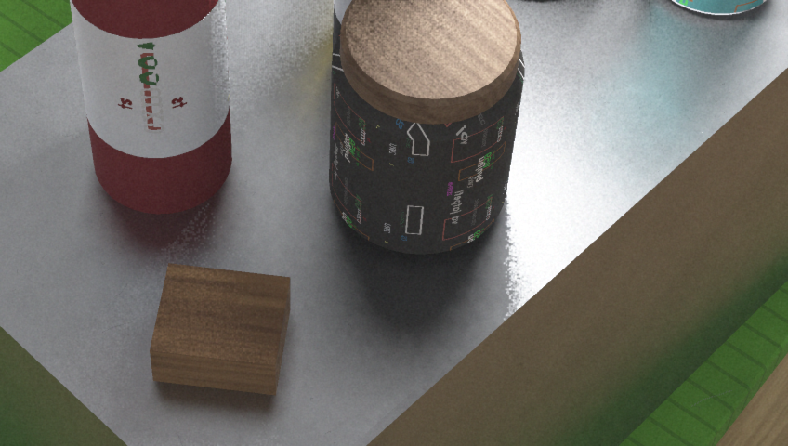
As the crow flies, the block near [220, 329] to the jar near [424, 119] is 12 centimeters.
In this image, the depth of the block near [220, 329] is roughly 76 centimeters.
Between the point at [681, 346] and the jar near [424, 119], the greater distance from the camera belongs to the point at [681, 346].
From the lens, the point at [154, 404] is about 76 centimeters away.
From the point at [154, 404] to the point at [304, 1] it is 22 centimeters.
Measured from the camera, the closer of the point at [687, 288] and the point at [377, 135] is the point at [377, 135].
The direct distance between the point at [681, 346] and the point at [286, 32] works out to 31 centimeters.
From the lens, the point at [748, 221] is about 100 centimeters away.
